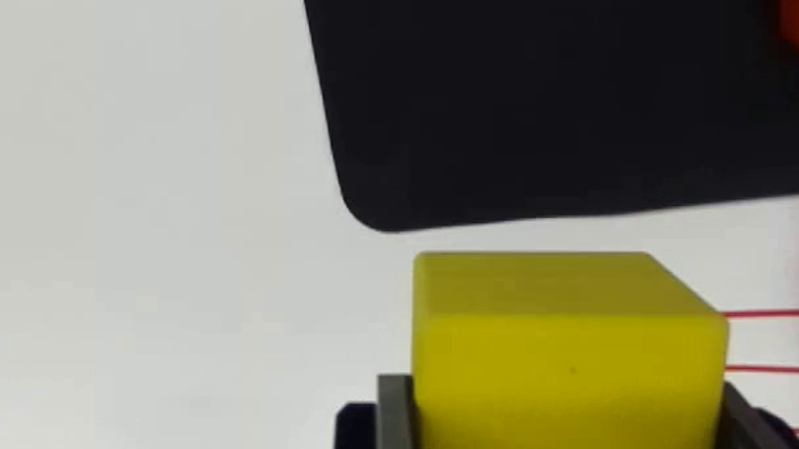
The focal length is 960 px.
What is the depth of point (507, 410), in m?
0.156
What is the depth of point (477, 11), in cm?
31.4
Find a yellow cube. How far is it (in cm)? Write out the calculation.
Pixel: (573, 416)
Edge pixels: (419, 420), (716, 420)
Apparent size = 716 - 419 = 297 px
Actual size ≈ 4.8 cm
Distance = focal length * actual size / apparent size = 960 * 4.8 / 297 = 15.5 cm
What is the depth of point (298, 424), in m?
0.408
